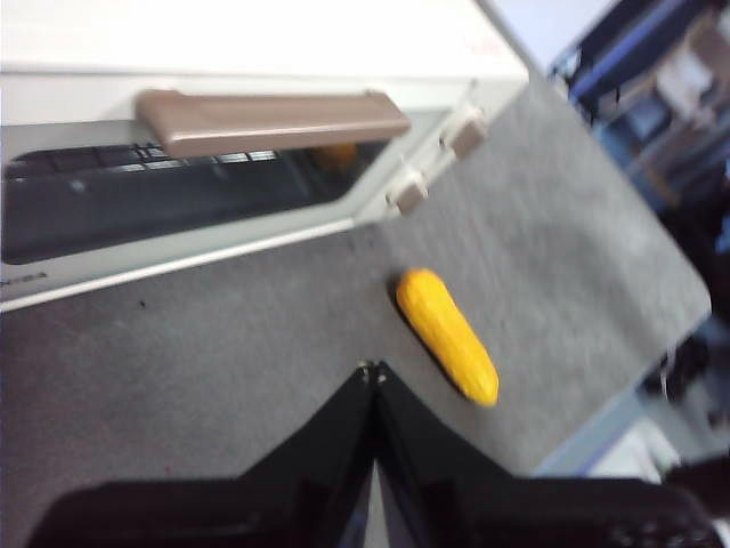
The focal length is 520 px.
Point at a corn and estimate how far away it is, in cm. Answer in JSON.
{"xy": [448, 337], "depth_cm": 44.6}
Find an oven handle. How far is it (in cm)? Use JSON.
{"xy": [274, 119], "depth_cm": 22.1}
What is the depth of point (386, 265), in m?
0.497
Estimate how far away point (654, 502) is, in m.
0.053
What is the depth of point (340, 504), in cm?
8.1
